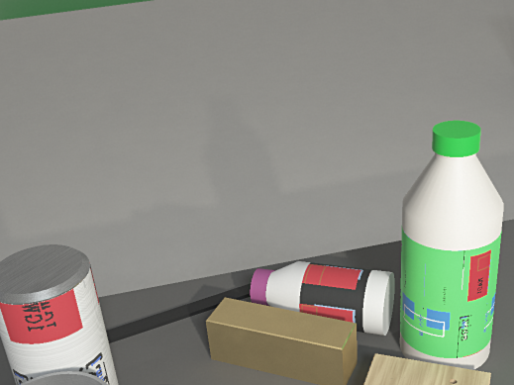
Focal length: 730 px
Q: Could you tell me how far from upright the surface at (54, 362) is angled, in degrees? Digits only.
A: 0
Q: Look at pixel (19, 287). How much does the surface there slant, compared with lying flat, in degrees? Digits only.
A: 0
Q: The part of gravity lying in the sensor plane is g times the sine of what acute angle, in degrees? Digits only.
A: 63
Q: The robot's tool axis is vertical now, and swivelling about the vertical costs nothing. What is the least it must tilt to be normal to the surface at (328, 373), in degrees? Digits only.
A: 90
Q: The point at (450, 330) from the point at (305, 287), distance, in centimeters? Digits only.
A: 11.5
